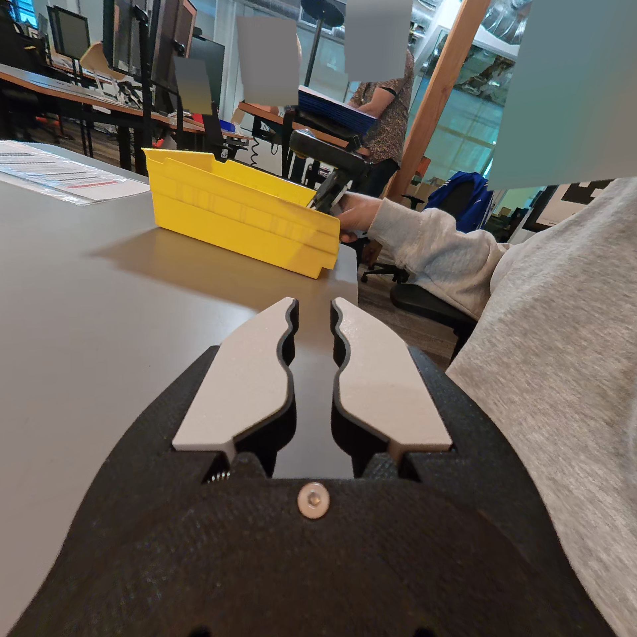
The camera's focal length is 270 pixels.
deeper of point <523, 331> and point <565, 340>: point <523, 331>
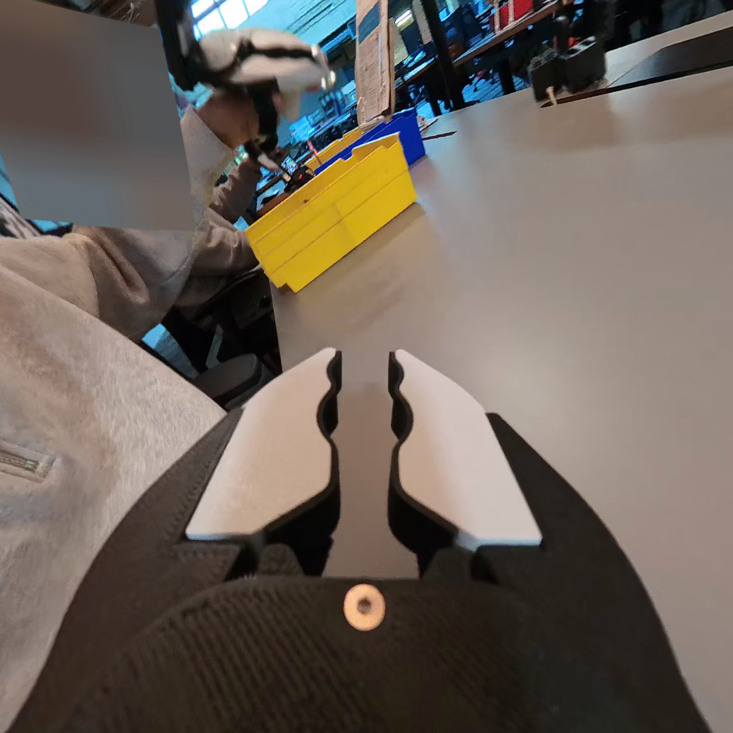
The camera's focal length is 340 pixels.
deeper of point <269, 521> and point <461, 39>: point <461, 39>
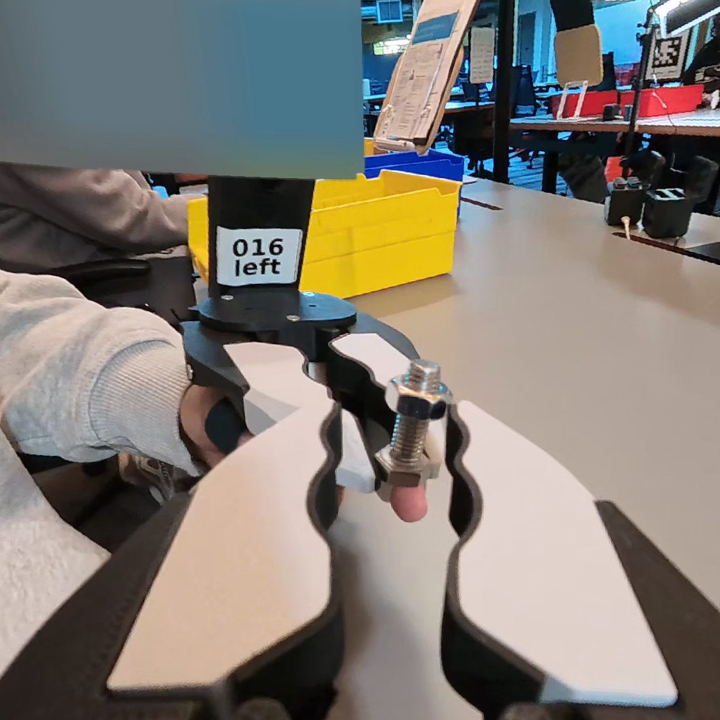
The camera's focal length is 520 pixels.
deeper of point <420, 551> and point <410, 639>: point <420, 551>
